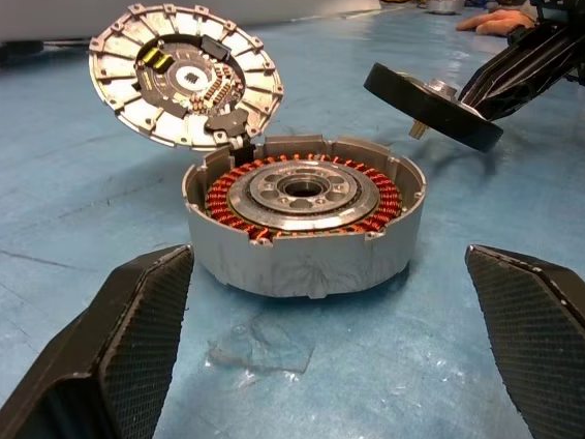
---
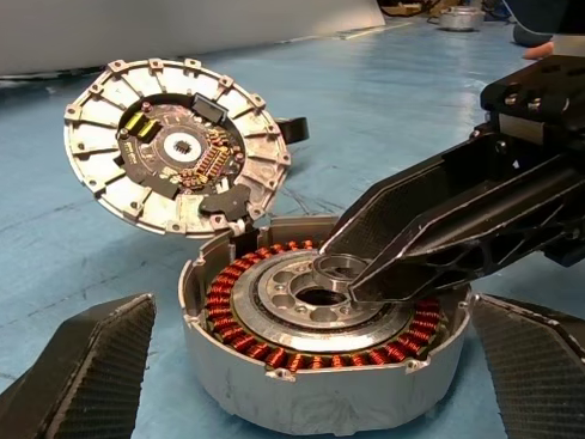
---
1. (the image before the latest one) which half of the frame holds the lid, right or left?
left
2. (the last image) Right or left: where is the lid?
left
